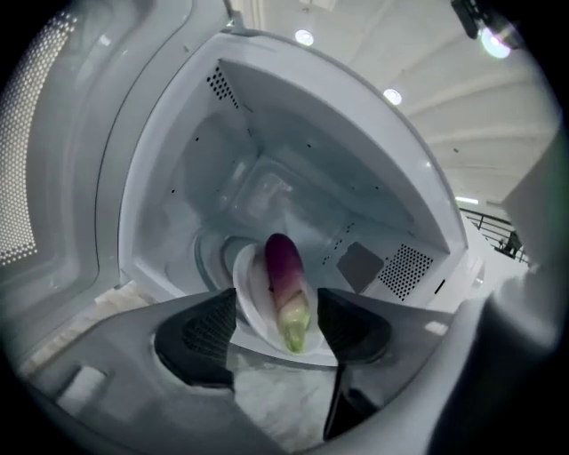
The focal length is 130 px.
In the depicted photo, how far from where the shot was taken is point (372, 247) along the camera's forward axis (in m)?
0.21

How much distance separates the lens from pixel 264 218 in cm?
33.5

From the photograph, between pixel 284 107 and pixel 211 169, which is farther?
pixel 211 169

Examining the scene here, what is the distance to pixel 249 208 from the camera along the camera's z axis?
0.33m

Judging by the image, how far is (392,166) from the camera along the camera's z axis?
3.08 inches

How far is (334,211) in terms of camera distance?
335mm

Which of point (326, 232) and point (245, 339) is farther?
point (326, 232)

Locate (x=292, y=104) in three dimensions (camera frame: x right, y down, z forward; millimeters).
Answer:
(6, -89, 77)

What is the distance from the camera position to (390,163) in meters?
0.08

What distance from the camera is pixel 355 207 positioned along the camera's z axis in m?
0.28

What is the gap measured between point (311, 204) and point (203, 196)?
0.24 m

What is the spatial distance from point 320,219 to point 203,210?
269 millimetres

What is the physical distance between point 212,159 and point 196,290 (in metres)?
0.16

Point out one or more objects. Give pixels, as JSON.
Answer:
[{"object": "white plate", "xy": [251, 298]}, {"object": "eggplant", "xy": [286, 283]}]

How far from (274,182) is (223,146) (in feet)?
0.55

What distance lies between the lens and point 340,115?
0.216ft

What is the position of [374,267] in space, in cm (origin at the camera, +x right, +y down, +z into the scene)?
(14.7, 6.4, 18.8)

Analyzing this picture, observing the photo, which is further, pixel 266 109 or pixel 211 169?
pixel 211 169
